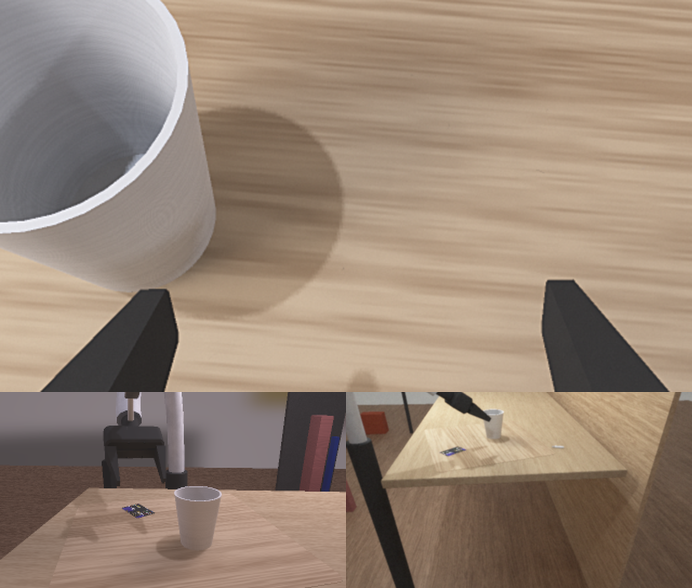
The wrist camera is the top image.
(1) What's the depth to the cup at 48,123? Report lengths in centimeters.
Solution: 27.7 centimeters
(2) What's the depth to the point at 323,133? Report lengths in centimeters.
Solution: 31.8 centimeters
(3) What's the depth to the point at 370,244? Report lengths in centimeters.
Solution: 29.7 centimeters
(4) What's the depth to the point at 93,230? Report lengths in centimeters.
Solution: 20.6 centimeters
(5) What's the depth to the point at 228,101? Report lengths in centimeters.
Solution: 32.6 centimeters
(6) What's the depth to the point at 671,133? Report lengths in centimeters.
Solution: 31.2 centimeters
